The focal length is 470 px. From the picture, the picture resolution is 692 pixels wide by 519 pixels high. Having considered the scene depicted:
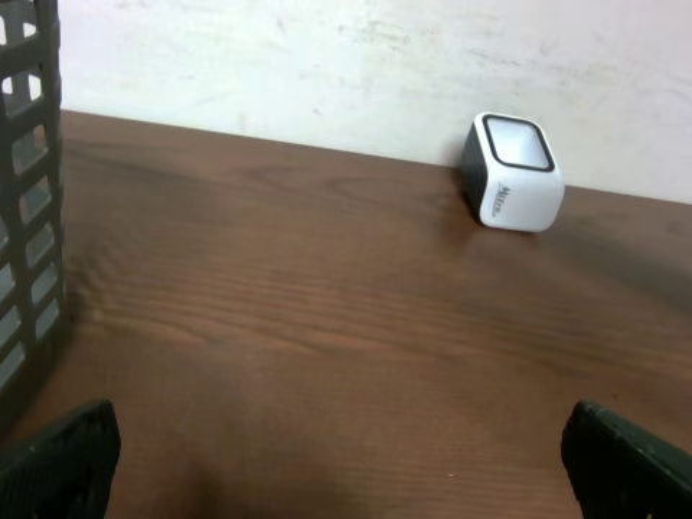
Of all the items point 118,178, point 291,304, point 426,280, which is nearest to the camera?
point 291,304

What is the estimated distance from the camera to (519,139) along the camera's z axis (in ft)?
1.700

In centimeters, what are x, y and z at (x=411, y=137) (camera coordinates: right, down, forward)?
(8.4, -15.6, 60.1)

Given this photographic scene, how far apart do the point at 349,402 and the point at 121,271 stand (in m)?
0.195

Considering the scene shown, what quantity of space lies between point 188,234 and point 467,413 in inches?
10.36

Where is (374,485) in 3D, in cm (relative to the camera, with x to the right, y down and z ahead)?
(1.5, 12.0, 24.8)

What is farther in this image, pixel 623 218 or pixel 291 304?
pixel 623 218

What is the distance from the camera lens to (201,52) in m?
0.530

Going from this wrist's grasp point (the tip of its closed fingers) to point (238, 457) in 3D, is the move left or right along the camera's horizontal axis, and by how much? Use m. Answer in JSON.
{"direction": "left", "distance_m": 0.054}

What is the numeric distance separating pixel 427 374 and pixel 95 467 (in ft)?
0.838

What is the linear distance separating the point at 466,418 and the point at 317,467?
0.337 ft

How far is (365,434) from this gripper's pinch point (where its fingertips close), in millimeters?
190

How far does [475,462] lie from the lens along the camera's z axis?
0.271 metres

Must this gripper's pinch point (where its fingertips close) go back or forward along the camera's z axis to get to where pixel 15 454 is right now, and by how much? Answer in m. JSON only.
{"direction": "back", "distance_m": 0.025}

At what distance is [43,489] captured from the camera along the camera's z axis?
7.5 cm

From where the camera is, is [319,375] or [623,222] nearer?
[319,375]

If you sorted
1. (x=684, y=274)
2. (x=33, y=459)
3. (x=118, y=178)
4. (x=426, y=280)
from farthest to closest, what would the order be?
(x=684, y=274)
(x=118, y=178)
(x=426, y=280)
(x=33, y=459)

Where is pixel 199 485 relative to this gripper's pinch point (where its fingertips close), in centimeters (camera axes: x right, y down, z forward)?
(-7.0, 7.8, 13.5)

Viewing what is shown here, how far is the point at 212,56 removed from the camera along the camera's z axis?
0.534m

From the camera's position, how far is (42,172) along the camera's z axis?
194 mm

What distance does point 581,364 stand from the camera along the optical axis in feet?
1.171

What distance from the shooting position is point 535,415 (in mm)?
308

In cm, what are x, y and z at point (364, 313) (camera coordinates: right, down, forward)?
(1.4, 4.1, 35.8)

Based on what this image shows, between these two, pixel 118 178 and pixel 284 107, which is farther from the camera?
pixel 284 107

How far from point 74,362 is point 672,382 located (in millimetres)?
422

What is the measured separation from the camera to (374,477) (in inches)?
9.89

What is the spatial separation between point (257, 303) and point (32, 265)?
0.160 metres
